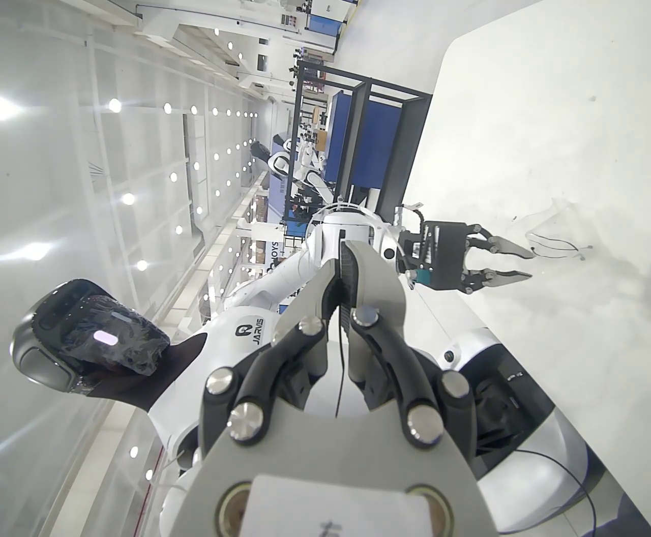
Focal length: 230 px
Give the 3D distance separating pixel (235, 264) and pixel (171, 281). (in meters)
Answer: 1.2
Can you tell if pixel (120, 83) is closer to the camera than pixel (235, 264)? (yes/no)
Answer: Yes
Could you tell me how far apart pixel (205, 277) and pixel (518, 371) really are? (in meters)
Answer: 5.1
what depth is pixel (127, 479) at
(in meters)
Answer: 3.0
Please tell me whether pixel (167, 362) or pixel (205, 277) is farther from the camera.
Answer: pixel (205, 277)
